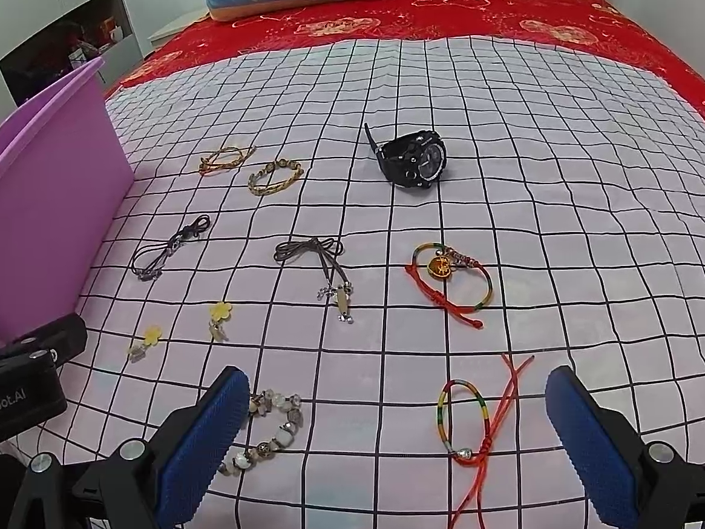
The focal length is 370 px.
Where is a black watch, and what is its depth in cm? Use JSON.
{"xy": [414, 159], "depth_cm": 34.3}
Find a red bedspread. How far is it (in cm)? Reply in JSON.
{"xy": [437, 3], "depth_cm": 89.6}
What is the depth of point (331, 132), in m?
0.444
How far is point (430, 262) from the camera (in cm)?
30.7
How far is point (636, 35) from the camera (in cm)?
82.6
